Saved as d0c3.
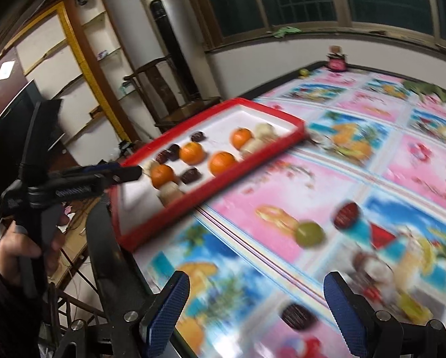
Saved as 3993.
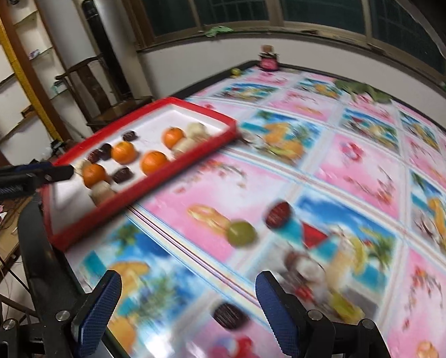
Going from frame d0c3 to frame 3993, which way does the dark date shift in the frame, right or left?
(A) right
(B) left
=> B
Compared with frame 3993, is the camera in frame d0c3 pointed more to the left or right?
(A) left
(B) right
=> A
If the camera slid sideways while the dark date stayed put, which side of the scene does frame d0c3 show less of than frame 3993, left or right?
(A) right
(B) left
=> A
